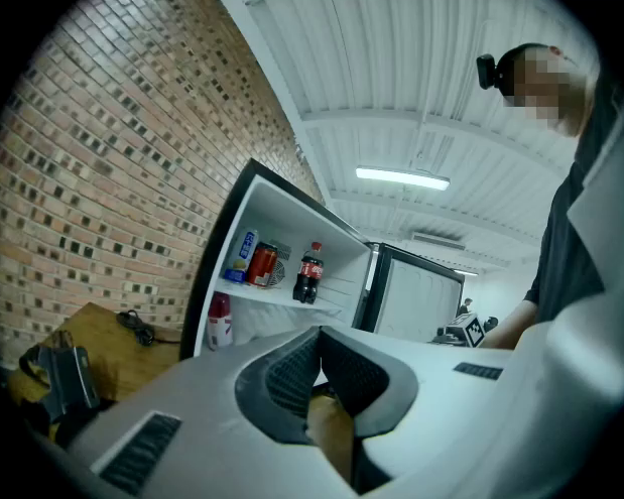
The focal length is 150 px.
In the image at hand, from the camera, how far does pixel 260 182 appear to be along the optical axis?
0.257 meters

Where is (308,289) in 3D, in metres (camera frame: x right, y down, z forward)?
(-0.008, 0.110, 0.406)

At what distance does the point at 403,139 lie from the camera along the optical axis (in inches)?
55.89

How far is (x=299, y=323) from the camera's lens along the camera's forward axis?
22.07 inches

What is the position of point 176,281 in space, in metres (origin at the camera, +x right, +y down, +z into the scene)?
(-0.881, 0.208, 0.795)

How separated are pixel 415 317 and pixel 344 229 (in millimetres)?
388

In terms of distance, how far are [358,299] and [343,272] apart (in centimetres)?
10.8

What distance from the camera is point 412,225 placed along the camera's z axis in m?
3.117

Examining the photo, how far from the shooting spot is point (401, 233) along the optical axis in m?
3.625

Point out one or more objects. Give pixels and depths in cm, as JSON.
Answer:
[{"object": "cola bottle", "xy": [307, 275], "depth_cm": 40.2}]

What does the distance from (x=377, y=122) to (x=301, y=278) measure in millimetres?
1747

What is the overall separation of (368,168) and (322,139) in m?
0.786

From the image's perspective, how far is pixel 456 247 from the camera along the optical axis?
2817 mm

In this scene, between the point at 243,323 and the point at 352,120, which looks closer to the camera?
the point at 243,323

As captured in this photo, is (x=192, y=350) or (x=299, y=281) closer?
(x=192, y=350)

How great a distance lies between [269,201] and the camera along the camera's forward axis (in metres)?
0.325

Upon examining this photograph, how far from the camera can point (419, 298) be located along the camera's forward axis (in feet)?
1.439

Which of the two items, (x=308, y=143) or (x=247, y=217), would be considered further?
(x=308, y=143)
